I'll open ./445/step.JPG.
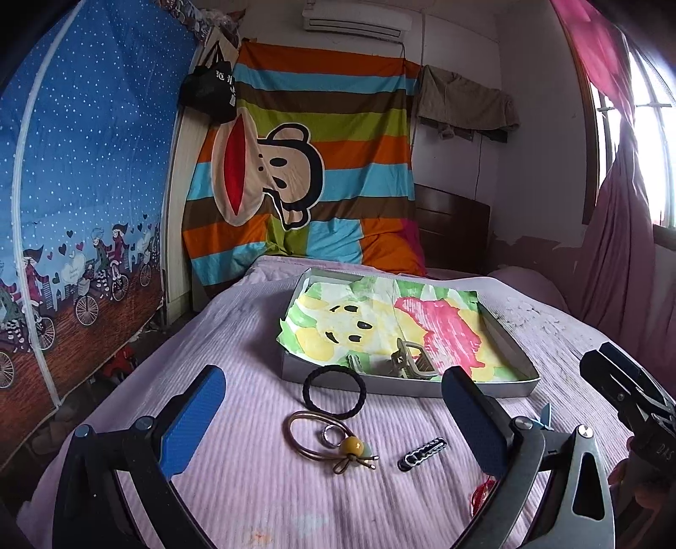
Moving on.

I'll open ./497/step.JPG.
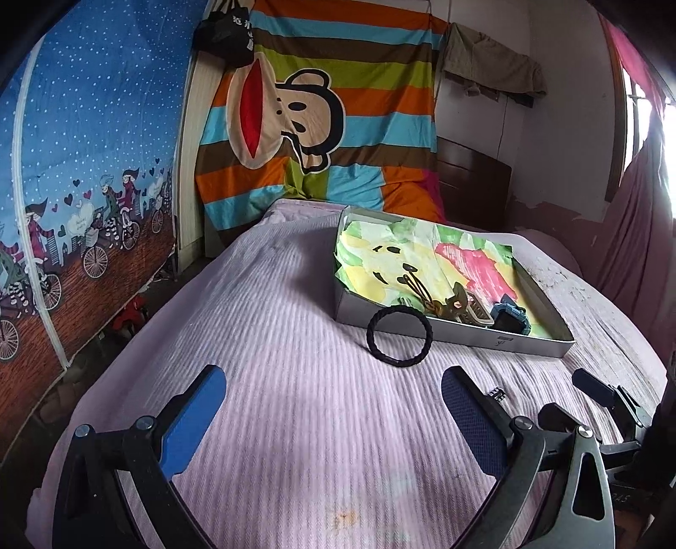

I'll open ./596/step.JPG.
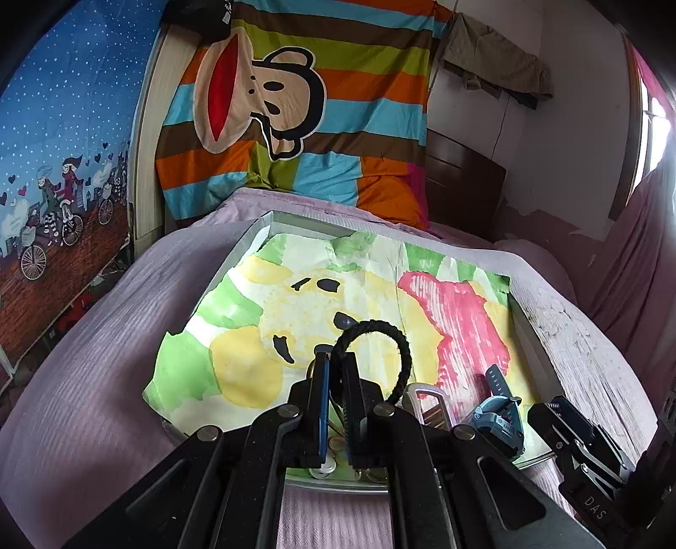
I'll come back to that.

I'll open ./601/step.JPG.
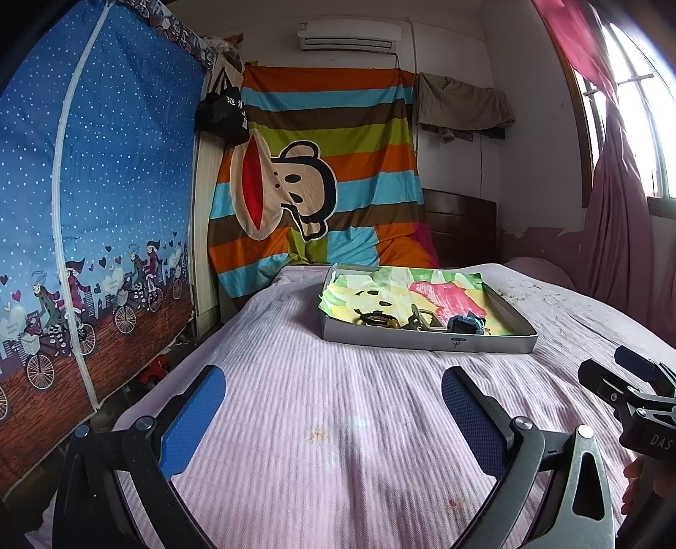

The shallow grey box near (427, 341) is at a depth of 32.1 cm.
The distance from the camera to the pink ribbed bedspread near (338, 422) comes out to 19.2 cm.
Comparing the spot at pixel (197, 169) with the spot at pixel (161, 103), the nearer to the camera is the spot at pixel (161, 103).
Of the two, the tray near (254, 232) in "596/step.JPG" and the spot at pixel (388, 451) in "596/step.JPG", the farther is the tray near (254, 232) in "596/step.JPG".
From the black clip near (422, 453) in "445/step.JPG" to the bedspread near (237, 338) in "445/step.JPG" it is 23.3 cm.
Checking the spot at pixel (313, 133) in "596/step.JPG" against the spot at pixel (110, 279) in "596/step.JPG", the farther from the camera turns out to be the spot at pixel (313, 133) in "596/step.JPG".
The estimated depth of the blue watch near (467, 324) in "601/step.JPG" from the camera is 33.0 cm.
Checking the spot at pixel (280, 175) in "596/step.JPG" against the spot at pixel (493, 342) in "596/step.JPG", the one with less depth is the spot at pixel (493, 342) in "596/step.JPG".
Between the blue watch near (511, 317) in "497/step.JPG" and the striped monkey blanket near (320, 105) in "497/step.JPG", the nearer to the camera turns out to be the blue watch.
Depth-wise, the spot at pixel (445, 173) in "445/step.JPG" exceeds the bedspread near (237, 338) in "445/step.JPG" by 127.1 cm.
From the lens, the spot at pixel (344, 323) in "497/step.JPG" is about 23.4 cm away.
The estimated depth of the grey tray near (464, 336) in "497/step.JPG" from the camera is 23.2 cm.
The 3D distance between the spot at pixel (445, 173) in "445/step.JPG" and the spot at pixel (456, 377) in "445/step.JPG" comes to 185.7 cm.
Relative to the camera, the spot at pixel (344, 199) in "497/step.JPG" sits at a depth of 115.9 cm.
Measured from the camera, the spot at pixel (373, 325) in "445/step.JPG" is 38.5 cm away.
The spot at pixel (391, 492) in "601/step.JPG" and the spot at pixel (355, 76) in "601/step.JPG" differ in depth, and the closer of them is the spot at pixel (391, 492) in "601/step.JPG".
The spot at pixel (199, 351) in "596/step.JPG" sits 13.6 cm from the camera.
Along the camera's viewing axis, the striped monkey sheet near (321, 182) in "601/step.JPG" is 152.5 cm out.
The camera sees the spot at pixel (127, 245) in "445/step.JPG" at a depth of 67.3 cm.
